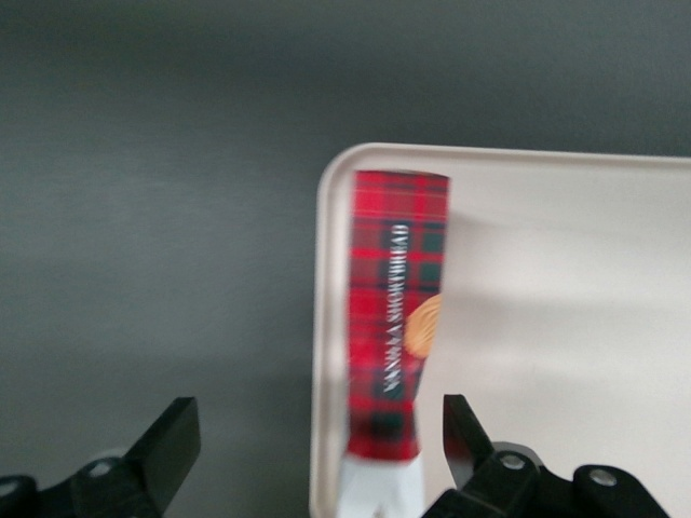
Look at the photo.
tartan box position in the image: (396, 335)
Distance (point (300, 317), point (668, 327)) (cm): 25.8
